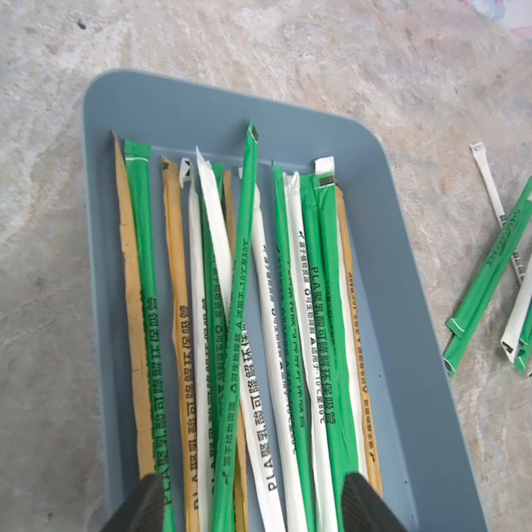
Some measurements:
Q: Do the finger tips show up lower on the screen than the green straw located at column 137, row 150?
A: yes
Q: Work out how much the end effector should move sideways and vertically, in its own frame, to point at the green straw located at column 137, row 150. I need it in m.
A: left 0.066 / up 0.071
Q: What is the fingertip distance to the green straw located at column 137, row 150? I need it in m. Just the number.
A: 0.169
